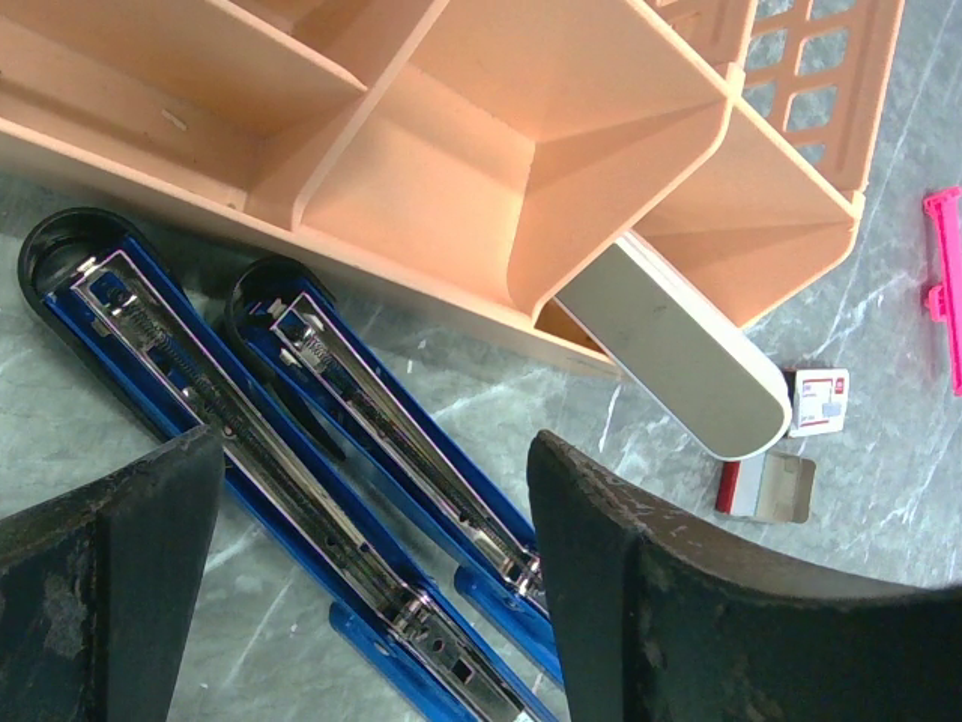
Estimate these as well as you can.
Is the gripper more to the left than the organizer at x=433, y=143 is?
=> yes
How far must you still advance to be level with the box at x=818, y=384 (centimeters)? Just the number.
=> 14.7
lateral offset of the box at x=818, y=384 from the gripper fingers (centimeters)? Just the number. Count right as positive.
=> +24.7
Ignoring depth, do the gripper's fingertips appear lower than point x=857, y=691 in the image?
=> no
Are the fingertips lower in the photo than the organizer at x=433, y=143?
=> yes
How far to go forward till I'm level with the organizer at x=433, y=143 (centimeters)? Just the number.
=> 8.3
